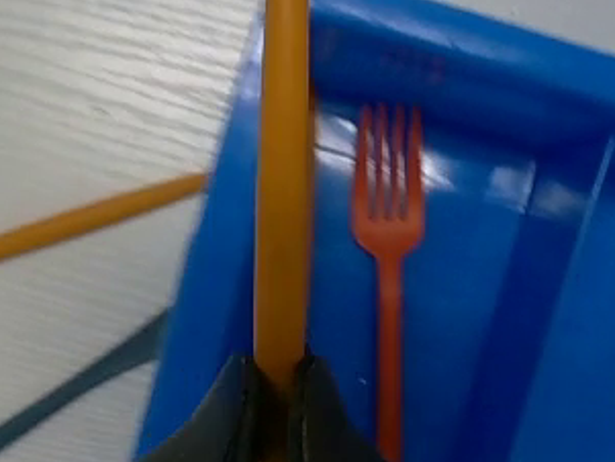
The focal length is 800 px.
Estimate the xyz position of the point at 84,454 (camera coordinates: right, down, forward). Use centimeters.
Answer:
(-7.5, 7.5, 26.4)

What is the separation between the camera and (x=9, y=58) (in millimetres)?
261

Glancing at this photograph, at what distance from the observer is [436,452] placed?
0.853 ft

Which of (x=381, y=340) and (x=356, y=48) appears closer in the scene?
(x=356, y=48)

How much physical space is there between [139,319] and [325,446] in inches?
6.93

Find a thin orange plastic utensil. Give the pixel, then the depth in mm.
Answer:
(282, 90), 131 mm

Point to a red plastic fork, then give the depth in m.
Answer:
(381,254), 0.253 m

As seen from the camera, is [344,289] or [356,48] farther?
[344,289]

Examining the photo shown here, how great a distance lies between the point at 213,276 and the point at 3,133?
0.390 ft

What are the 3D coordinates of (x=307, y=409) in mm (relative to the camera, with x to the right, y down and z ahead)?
(0, 25, 110)

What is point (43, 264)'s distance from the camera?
0.860ft

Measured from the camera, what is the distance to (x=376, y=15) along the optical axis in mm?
179

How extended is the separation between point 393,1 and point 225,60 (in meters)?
0.10

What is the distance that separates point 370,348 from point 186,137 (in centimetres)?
9.1

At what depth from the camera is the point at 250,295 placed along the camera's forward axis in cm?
18.9

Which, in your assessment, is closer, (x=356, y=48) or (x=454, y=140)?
(x=356, y=48)

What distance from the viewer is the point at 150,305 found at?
0.26 meters

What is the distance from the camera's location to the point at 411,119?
25.0cm

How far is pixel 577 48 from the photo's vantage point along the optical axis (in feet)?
0.59
